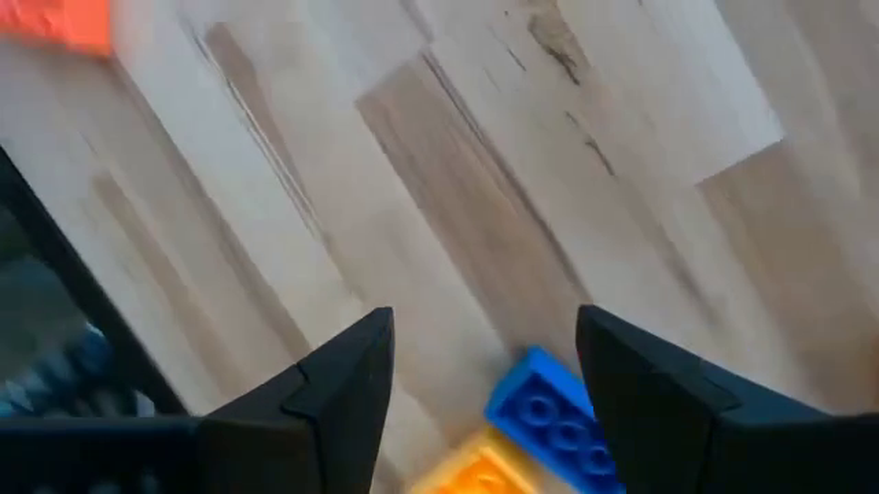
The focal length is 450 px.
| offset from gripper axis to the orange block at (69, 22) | 18.5 cm left; 8.1 cm up. |
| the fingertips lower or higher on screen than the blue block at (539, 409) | Higher. |
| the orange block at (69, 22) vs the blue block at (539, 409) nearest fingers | The blue block. |
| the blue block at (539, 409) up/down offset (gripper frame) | 7.2 cm down. |
